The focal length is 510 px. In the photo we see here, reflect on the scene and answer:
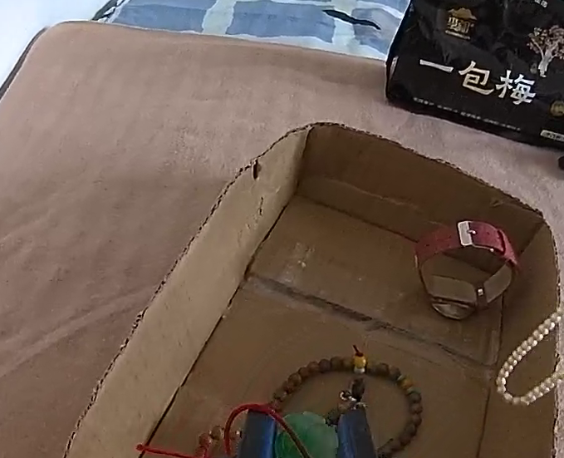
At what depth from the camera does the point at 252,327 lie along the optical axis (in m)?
0.27

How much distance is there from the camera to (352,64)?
19.78 inches

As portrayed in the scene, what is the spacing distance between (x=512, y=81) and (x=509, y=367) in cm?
28.3

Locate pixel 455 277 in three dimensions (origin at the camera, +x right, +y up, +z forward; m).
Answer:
(0.098, -0.026, 0.276)

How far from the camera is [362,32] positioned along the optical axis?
0.59 metres

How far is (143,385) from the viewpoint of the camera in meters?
0.20

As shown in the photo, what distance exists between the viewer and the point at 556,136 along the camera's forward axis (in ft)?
1.48

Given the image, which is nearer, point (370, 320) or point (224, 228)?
point (224, 228)

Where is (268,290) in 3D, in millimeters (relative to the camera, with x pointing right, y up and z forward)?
(-8, -35, 288)

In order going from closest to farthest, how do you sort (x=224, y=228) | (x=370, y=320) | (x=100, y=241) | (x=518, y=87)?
(x=224, y=228) → (x=370, y=320) → (x=100, y=241) → (x=518, y=87)

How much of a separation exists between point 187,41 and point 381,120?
0.684ft

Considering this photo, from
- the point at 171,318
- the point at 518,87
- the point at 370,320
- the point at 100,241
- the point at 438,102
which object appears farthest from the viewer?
the point at 438,102

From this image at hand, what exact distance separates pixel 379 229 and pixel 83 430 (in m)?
0.23

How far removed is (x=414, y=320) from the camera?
28.6cm

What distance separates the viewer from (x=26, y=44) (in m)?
0.44

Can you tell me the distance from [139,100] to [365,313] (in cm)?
26.4

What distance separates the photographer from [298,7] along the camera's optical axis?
25.05 inches

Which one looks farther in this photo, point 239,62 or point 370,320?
point 239,62

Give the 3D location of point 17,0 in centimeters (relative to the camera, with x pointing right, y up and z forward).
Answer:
(-24.6, 22.0, 40.0)

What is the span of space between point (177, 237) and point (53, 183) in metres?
0.11

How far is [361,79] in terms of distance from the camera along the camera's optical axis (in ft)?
1.59

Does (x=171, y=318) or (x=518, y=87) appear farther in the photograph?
(x=518, y=87)

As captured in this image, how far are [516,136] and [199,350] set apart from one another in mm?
374
